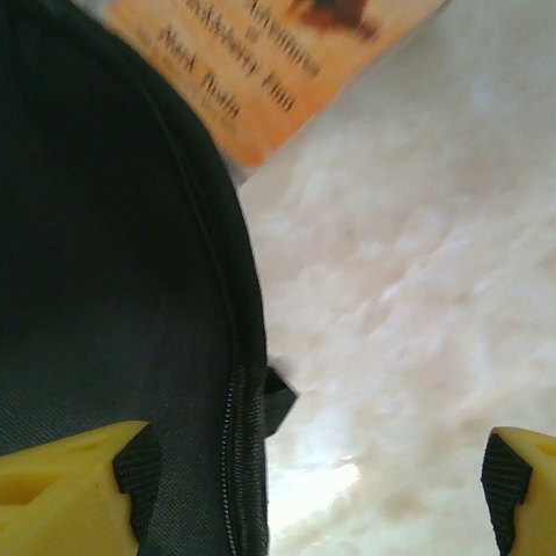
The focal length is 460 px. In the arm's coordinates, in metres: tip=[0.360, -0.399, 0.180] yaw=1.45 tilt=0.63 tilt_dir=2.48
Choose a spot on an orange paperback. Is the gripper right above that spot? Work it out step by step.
Orange paperback: at (257, 66)
Where the gripper would land: (261, 401)
Offset right in the picture ≈ 0.014 m
Offset up in the picture ≈ 0.157 m
Picture right, in the arm's axes = (cos(yaw), sin(yaw)) = (cos(1.45), sin(1.45)) = (0.121, 0.993)
Picture up, in the arm's axes = (-sin(yaw), cos(yaw)) = (-0.993, 0.121)
Move = offset right × picture right + offset up × picture up = 0.014 × (0.121, 0.993) + 0.157 × (-0.993, 0.121) = (-0.154, 0.033) m
Target = tip + move = (0.360, -0.399) + (-0.154, 0.033) = (0.206, -0.366) m
Distance to move = √((-0.154)² + 0.033²) = 0.157 m
Lined up (within 0.02 m)? 0.157 ≥ 0.02, so no
